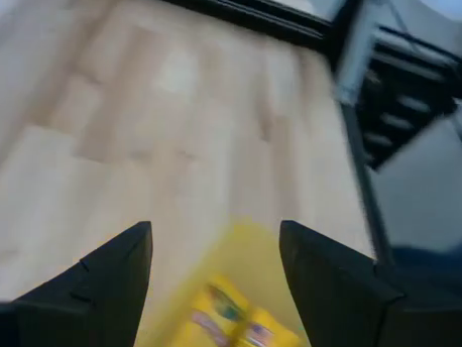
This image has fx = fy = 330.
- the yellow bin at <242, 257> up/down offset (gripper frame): 9 cm down
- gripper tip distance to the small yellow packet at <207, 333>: 12 cm
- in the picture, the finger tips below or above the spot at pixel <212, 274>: above
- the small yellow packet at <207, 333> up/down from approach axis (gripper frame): 11 cm down
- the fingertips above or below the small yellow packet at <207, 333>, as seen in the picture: above
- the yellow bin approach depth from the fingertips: 12 cm
